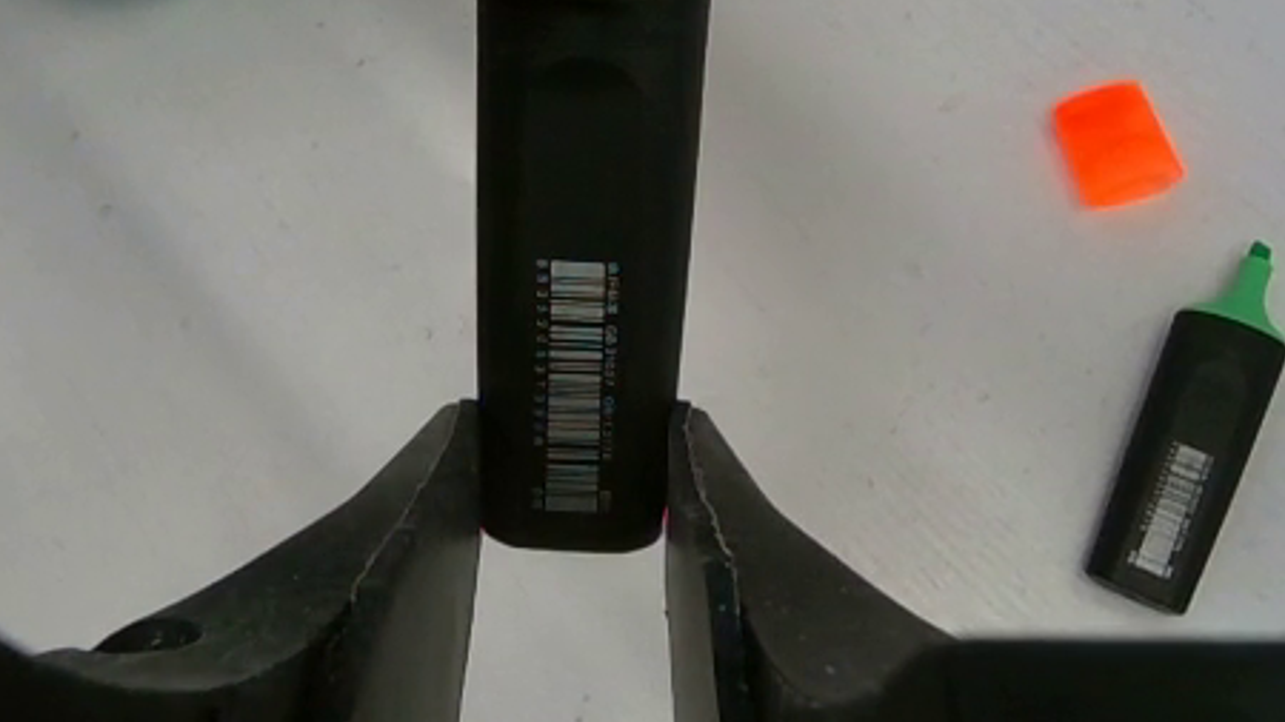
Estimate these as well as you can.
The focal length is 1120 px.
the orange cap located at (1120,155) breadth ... 2.6cm
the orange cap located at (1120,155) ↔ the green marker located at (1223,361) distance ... 6.3cm
